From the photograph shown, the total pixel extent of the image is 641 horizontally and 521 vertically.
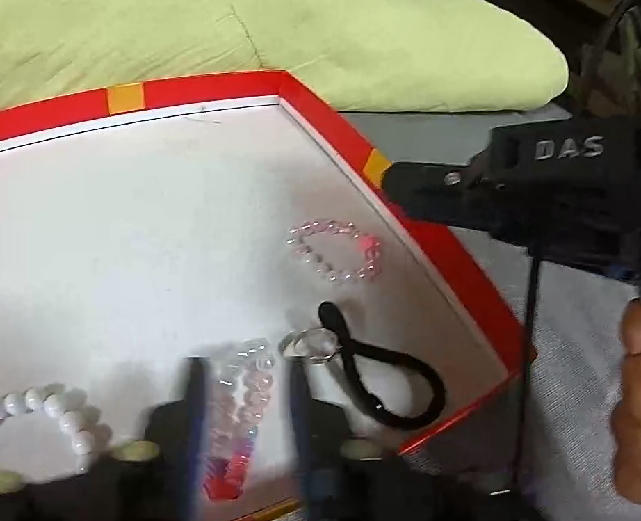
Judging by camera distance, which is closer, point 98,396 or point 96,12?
point 98,396

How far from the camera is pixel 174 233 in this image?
0.675ft

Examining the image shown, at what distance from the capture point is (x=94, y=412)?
0.139 metres

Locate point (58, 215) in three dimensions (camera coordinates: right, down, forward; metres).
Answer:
(-0.139, -0.024, 0.196)

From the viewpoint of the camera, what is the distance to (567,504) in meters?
0.157

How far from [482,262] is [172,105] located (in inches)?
9.21

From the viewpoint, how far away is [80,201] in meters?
0.206

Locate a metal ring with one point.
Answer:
(331, 346)

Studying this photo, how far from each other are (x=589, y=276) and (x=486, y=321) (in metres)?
0.149

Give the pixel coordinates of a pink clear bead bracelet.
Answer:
[333, 252]

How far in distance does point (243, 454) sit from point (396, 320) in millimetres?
96

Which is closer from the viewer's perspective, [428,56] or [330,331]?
[330,331]

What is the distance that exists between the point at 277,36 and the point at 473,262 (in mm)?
219

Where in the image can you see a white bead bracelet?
(21,430)

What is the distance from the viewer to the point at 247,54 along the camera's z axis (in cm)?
29.1

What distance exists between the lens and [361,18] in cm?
31.6

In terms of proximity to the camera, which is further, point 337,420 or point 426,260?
point 426,260

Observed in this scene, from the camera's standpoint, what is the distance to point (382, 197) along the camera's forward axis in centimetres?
25.2

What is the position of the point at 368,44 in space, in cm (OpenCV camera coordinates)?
(4.6, -17.8, 32.5)

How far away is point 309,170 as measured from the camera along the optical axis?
10.45 inches
